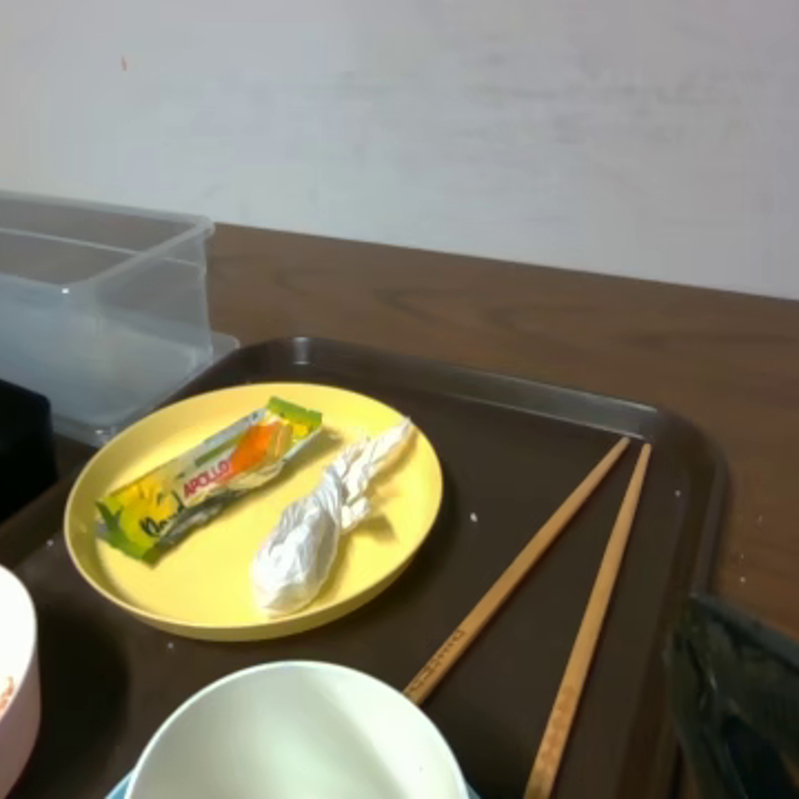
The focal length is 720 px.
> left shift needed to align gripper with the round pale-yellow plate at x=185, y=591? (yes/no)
Yes
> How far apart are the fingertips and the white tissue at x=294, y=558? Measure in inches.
8.1 inches.
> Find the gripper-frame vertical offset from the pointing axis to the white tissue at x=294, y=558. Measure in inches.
It's 4.5 inches down.
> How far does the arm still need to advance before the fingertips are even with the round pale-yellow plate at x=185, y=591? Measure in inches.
Still 7.3 inches.
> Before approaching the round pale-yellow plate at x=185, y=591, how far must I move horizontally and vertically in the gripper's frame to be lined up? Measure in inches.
It's 2.0 inches left and 5.7 inches down.
